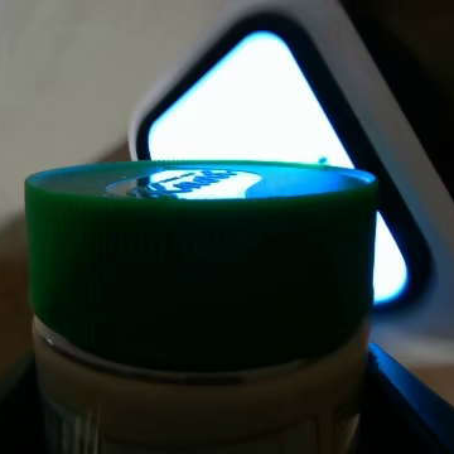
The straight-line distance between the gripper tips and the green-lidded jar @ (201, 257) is 5 centimetres.
